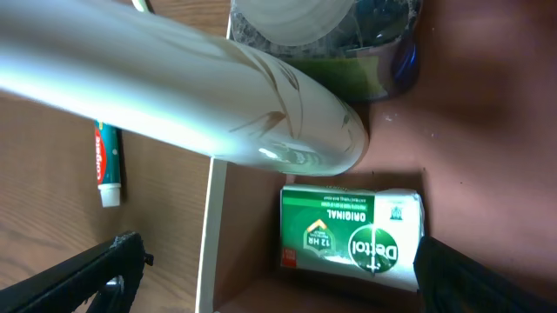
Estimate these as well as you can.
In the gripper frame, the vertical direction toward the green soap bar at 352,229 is down.
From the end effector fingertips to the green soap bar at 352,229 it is 8.6cm.
